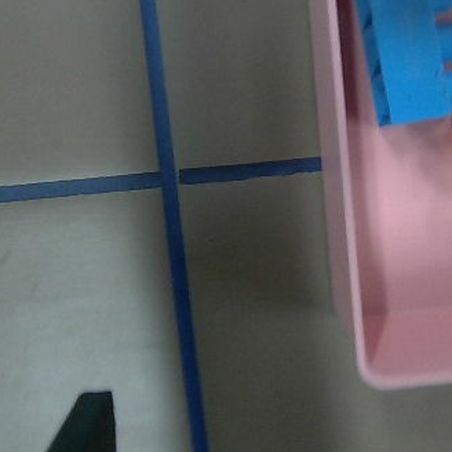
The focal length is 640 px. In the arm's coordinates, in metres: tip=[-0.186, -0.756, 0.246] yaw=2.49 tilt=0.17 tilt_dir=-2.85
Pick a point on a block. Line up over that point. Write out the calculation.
Block: at (400, 2)
Where the gripper would land: (247, 269)
Error right in the picture ≈ 0.092 m
Error up in the picture ≈ 0.162 m
Picture right, in the arm's axes = (cos(yaw), sin(yaw)) = (cos(2.49), sin(2.49)) = (-0.795, 0.606)
Picture up, in the arm's axes = (-sin(yaw), cos(yaw)) = (-0.606, -0.795)
Move = error right × picture right + error up × picture up = 0.092 × (-0.795, 0.606) + 0.162 × (-0.606, -0.795) = (-0.171, -0.073) m
New position = tip + move = (-0.186, -0.756) + (-0.171, -0.073) = (-0.357, -0.829) m
Distance to move = √((-0.171)² + (-0.073)²) = 0.186 m
Lined up already (within 0.02 m)? 0.186 ≥ 0.02, so no
